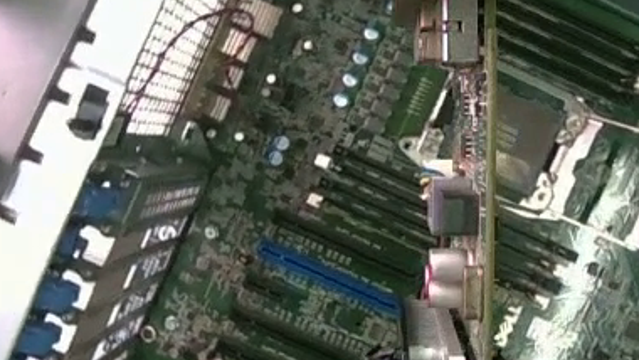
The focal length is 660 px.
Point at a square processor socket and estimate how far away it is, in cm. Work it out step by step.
Location: (530, 127)
Opposite edges: (504, 186), (533, 101)
Size in pixels = sqrt((533 - 504)**2 + (186 - 101)**2) = 90 px
Real size ~ 5.1 cm
Depth = focal length * real size / size in pixels = 660 * 5.1 / 90 = 37.4 cm
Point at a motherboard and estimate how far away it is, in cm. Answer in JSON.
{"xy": [628, 138], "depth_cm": 38.1}
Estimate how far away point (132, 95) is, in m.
0.248
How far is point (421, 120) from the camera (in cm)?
38.0
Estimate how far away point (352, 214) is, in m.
0.380
